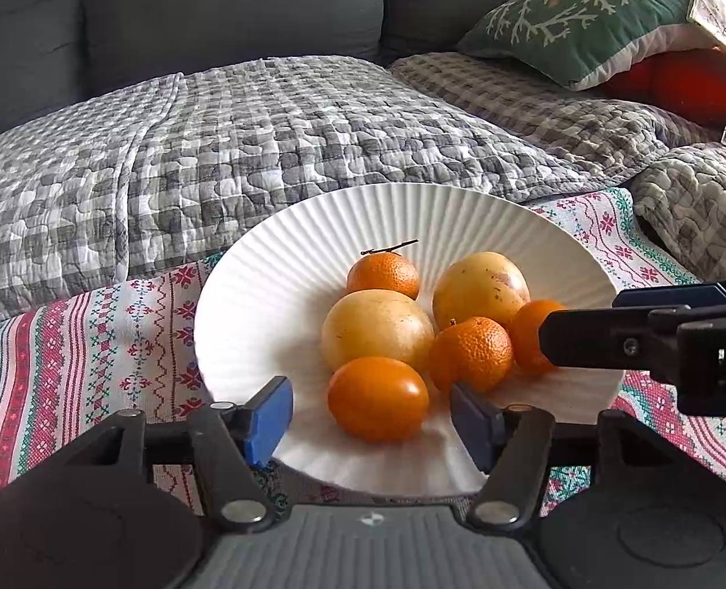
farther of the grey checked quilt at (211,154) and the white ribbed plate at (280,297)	grey checked quilt
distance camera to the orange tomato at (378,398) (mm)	153
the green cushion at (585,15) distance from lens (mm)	372
